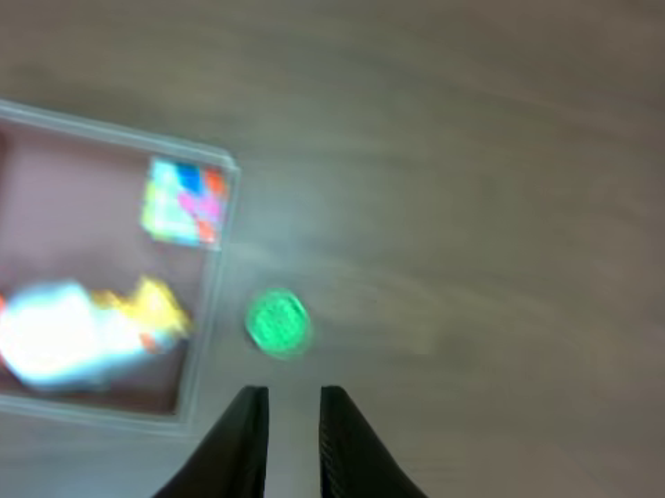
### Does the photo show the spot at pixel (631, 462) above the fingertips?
no

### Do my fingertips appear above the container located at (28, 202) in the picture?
no

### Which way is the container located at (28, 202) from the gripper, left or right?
left

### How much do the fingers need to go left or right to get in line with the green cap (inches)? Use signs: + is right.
-0.3

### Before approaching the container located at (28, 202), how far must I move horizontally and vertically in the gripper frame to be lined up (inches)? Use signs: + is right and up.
(-8.8, -2.1)

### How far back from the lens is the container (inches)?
15.2

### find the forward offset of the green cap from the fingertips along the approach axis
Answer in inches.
10.0

